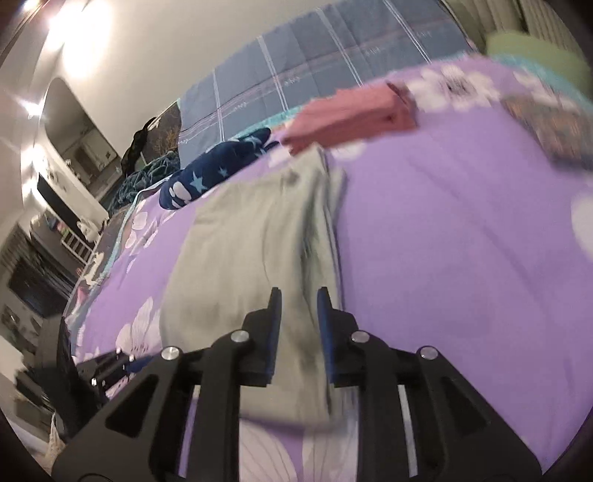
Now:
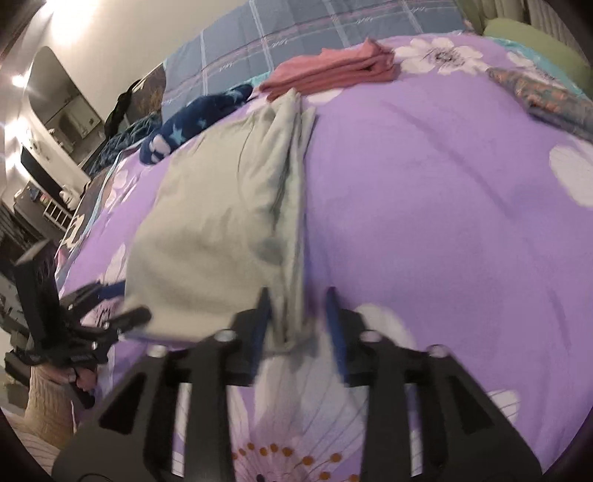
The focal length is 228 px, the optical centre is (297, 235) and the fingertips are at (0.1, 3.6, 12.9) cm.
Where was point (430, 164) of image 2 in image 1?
[457, 231]
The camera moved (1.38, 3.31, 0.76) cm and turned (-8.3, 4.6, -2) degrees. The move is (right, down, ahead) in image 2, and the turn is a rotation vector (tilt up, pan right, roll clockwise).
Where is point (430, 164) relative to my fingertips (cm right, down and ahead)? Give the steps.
In image 1: (457, 231)
Lens distortion: too large to triangulate
Depth by eye ≈ 12.2 cm
Right of the camera ≈ 8.5 cm
Down from the camera ≈ -4.5 cm
Offset = (right, down, depth) - fingertips = (8.5, -4.5, 12.2) - (0.1, 3.6, 12.9) = (8.4, -8.1, -0.7) cm
Is that point where the fingertips would close? no
